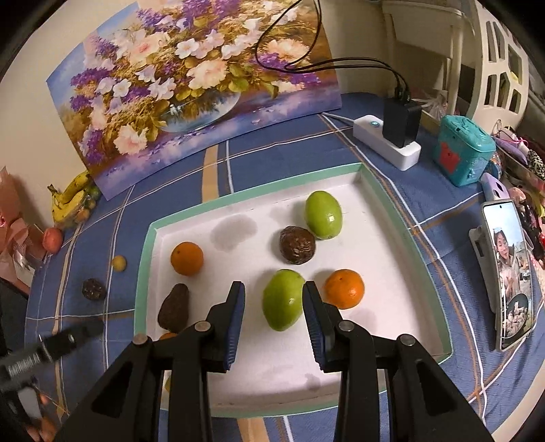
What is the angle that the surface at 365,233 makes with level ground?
0 degrees
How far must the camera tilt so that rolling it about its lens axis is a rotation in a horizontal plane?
38 degrees
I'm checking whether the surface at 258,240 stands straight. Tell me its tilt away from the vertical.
89 degrees
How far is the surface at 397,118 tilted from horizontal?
88 degrees
